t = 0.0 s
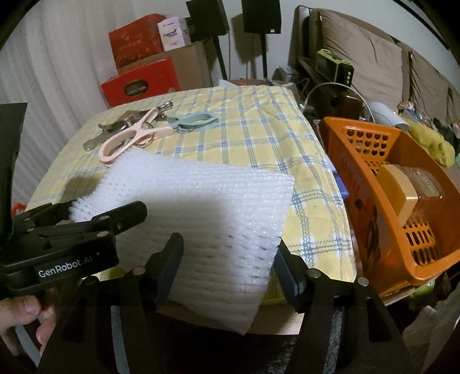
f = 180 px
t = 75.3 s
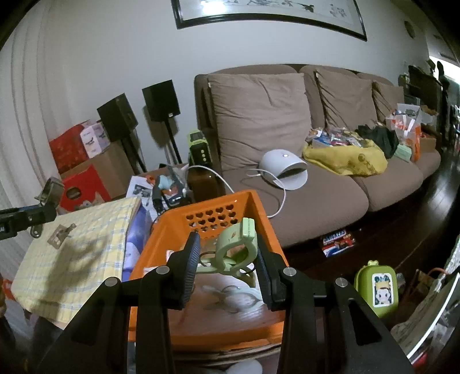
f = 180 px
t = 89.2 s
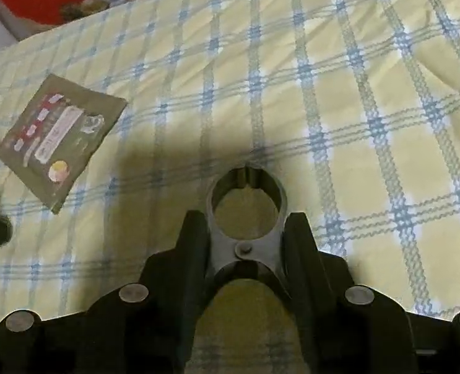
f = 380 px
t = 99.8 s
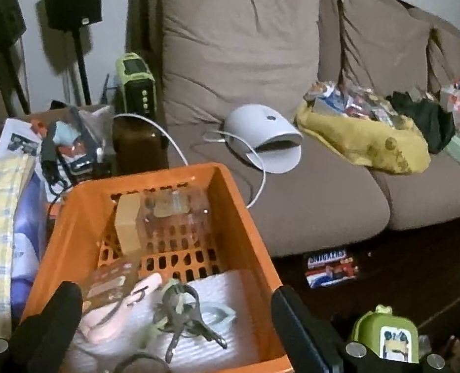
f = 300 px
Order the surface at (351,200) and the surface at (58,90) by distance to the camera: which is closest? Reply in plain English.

Between the surface at (351,200) and the surface at (58,90), the one closer to the camera is the surface at (351,200).

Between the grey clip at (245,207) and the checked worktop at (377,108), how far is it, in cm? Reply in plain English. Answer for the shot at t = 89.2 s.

The real-world distance between the checked worktop at (377,108) and the grey clip at (245,207) is approximately 8.0 cm.

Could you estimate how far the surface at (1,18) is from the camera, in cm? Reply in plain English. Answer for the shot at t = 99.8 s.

From the lens, the surface at (1,18) is about 57.9 cm away.

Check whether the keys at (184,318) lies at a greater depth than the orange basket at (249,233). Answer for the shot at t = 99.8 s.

no

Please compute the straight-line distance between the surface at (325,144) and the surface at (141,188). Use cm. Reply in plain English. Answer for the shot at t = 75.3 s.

Between the surface at (325,144) and the surface at (141,188), the distance is 90.8 cm.

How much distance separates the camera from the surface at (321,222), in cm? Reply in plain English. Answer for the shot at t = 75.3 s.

In camera coordinates, the surface at (321,222) has a depth of 53.6 cm.

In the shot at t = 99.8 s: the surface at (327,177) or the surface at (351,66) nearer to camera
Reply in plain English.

Of the surface at (327,177) and the surface at (351,66), the lower depth value goes to the surface at (327,177).

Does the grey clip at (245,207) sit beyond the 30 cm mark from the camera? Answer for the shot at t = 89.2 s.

no

